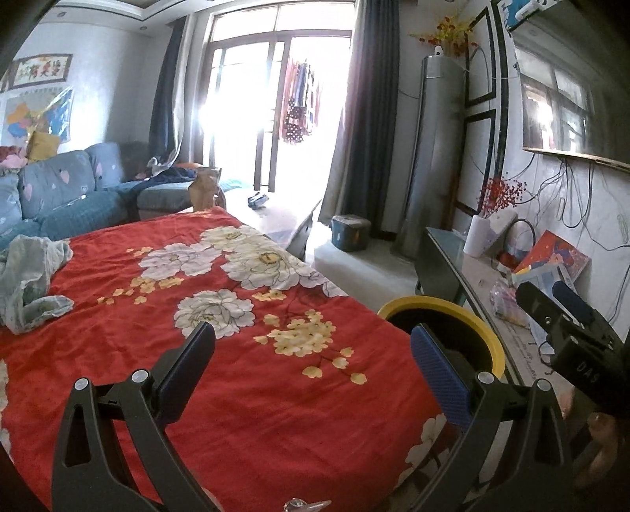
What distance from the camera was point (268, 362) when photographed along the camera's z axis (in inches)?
9.33

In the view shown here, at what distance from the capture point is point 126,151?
2.069 meters

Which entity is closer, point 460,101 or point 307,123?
point 460,101

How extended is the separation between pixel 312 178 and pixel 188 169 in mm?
1448

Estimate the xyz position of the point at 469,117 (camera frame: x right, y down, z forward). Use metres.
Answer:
(1.306, -1.179, 1.443)

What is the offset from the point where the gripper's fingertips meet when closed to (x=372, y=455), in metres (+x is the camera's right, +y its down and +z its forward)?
(0.049, 0.127, 0.015)

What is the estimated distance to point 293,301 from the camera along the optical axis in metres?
0.346

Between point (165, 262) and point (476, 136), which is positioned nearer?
point (165, 262)

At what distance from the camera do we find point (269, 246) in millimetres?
489

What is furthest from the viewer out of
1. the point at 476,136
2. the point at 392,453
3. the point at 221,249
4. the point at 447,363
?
the point at 476,136

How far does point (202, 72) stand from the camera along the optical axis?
6.645 feet

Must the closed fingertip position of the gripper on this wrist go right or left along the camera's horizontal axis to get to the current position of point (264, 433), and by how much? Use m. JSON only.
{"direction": "left", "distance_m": 0.040}

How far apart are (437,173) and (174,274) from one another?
1896 mm

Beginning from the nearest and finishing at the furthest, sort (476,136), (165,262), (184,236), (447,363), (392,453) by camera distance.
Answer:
(447,363) < (392,453) < (165,262) < (184,236) < (476,136)

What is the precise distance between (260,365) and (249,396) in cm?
4.1

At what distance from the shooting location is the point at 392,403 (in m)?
0.196

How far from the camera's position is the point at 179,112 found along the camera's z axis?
81.07 inches

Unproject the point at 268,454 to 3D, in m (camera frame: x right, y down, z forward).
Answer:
(-0.035, 0.155, 0.143)

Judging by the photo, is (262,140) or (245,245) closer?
(245,245)

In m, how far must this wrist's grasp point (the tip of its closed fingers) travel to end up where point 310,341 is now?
0.156

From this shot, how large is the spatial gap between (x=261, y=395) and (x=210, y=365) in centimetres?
6.5

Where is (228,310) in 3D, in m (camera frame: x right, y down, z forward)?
(-0.114, 0.069, 0.305)

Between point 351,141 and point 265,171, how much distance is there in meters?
1.060

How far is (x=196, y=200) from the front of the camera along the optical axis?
1.028 metres

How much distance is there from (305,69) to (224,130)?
1222 millimetres

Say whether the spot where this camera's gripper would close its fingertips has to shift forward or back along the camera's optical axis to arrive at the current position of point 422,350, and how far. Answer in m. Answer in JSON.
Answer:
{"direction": "back", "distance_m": 0.036}

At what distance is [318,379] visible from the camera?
222mm
